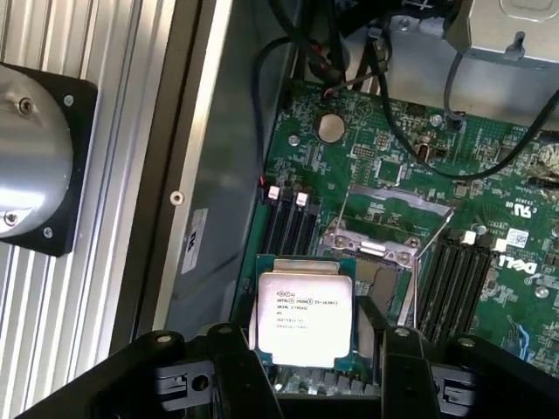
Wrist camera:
Judging by eye, the motherboard at 368,148 is 10 inches from the camera.
A straight line from the motherboard at 368,148 to the cpu at 303,316 would be 6 inches long.
Looking at the cpu at 303,316 and point 229,155, the camera sits closer to the cpu at 303,316.
Point 127,24 is at a depth of 12 inches.
Comparing point 52,290 and point 308,303, the smaller distance from the camera belongs to point 308,303.
The distance between the lens and point 494,149 is 9 inches.
Looking through the camera, point 402,138 is about 9 inches away.
The camera is separated from point 169,64 by 4 inches.
